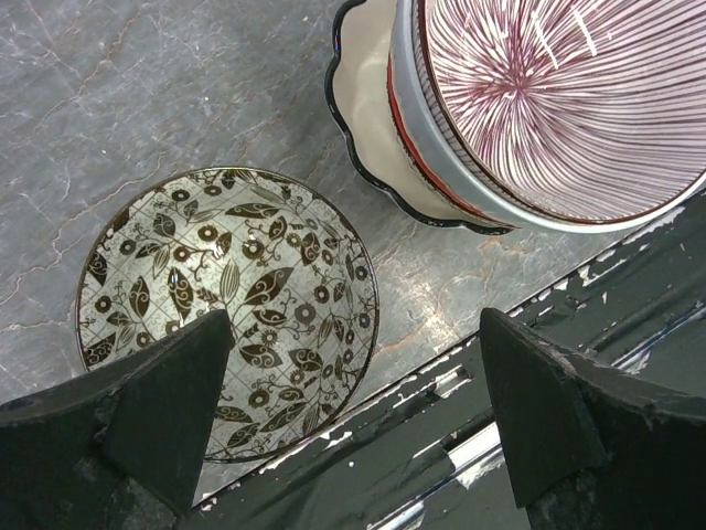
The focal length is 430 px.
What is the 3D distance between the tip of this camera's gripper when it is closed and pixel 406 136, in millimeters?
70

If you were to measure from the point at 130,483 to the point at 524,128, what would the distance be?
168 mm

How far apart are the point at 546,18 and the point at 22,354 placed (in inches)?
10.89

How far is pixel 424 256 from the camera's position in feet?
0.786

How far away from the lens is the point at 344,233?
0.178 metres

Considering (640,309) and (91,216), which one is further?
(640,309)

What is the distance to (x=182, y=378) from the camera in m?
0.106

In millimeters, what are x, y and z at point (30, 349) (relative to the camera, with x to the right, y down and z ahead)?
(-161, 42, 208)

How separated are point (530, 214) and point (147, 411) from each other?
4.36 inches

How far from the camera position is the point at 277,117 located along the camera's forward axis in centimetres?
23.0

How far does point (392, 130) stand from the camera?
0.196 meters

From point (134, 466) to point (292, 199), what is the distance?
119 mm

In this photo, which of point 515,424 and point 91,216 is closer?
point 515,424

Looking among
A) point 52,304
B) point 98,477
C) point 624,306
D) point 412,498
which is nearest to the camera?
point 98,477

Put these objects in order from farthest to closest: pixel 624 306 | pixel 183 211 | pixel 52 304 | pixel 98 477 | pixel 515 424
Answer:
pixel 624 306
pixel 52 304
pixel 183 211
pixel 515 424
pixel 98 477

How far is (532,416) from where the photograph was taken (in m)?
0.103

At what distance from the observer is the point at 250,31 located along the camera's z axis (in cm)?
22.9

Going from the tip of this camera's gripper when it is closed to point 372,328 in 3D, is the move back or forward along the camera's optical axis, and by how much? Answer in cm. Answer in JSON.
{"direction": "forward", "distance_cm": 2.7}

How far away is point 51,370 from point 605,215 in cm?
24.9

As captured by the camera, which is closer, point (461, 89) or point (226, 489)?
point (461, 89)

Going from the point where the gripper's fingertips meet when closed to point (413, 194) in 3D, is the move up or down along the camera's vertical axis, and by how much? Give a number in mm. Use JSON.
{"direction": "up", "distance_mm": 50}

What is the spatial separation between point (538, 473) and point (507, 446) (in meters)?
0.021

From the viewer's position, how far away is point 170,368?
3.93 inches

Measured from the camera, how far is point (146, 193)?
6.51 inches

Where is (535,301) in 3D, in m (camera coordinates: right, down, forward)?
(0.102, 0.022, 0.249)

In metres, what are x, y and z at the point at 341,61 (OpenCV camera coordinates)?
(-0.008, -0.090, 0.191)

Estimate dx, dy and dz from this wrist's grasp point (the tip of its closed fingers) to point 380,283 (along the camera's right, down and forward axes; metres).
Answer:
(0.013, -0.009, 0.086)
